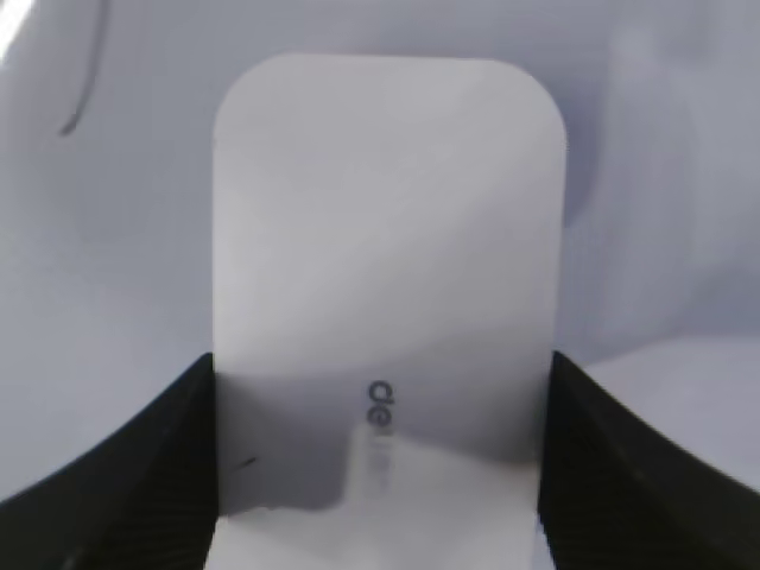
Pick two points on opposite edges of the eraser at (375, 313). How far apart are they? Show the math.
Actual size ≈ 6.0 cm
Endpoints: (214, 311), (554, 316)
Size in the image = √((554 − 214)² + (316 − 311)²) = 340 px
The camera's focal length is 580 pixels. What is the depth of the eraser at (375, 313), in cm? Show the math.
Depth = focal length × actual size ÷ size in the image = 580 × 6.0 ÷ 340 = 10.2 cm
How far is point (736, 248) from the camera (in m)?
0.124
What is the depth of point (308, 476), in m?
0.109
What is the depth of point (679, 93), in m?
0.117
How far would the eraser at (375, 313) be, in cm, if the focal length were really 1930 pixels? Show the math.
Depth = focal length × actual size ÷ size in the image = 1930 × 6.0 ÷ 340 = 34.1 cm
